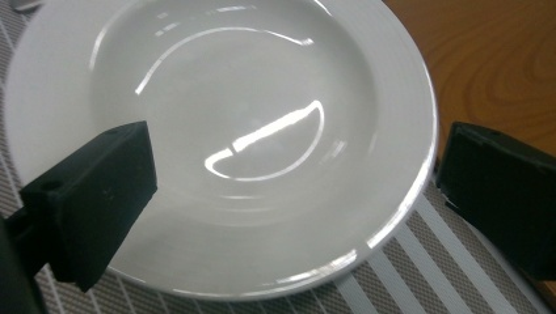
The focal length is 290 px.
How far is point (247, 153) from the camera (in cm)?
15.6
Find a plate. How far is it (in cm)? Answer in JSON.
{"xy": [223, 123], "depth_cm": 16.1}
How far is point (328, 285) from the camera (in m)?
0.146
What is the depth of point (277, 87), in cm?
17.5
